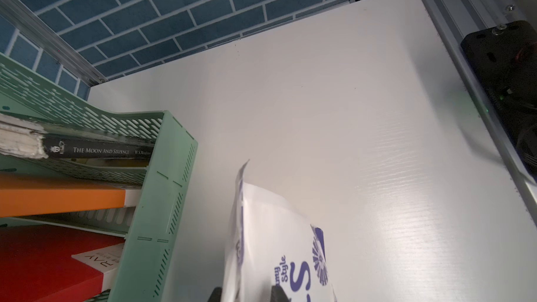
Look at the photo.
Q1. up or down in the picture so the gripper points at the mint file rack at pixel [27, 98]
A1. up

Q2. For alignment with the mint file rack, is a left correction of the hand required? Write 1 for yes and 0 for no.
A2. 1

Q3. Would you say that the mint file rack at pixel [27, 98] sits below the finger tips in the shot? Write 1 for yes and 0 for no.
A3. 0

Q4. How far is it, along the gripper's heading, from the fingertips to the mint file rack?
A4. 0.234 m

